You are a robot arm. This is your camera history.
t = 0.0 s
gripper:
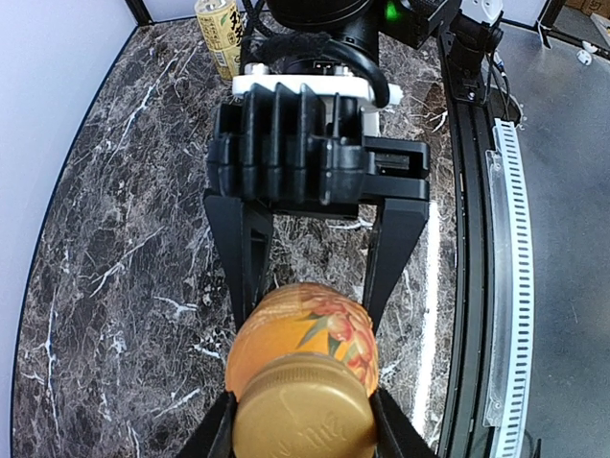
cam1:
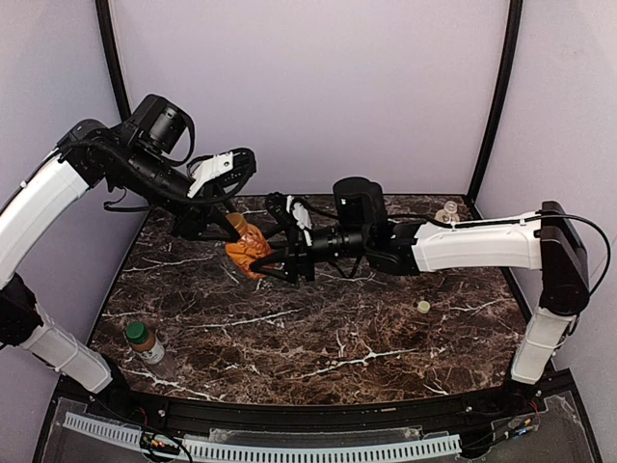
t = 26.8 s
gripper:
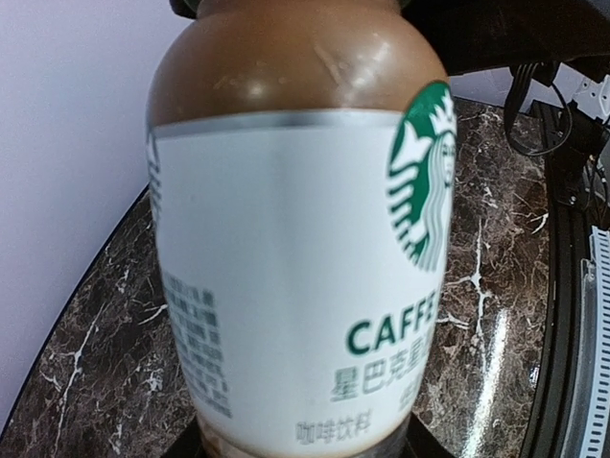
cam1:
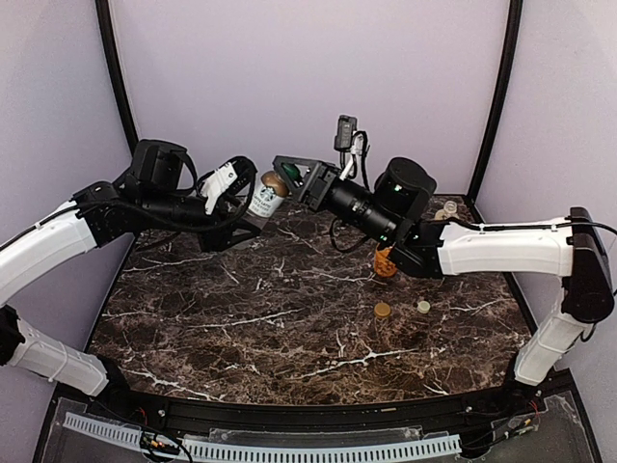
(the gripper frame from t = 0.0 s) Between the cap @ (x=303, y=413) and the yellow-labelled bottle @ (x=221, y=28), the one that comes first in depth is the cap.
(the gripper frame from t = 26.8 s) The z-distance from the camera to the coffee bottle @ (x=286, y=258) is 4.5 centimeters.
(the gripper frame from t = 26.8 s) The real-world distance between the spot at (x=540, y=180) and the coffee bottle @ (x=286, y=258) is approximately 59.1 centimeters.
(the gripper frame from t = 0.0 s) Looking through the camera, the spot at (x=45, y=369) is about 39.8 centimeters away.
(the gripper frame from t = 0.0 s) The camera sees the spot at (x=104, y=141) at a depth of 53.3 centimeters.
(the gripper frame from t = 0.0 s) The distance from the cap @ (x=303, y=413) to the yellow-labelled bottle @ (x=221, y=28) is 50.4 centimeters.
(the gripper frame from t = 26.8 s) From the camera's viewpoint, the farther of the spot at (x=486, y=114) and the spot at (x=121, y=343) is the spot at (x=486, y=114).
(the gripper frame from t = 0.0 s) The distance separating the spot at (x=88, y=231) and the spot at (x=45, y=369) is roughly 25.4 centimeters.
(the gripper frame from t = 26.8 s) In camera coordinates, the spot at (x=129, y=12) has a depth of 45.6 centimeters.
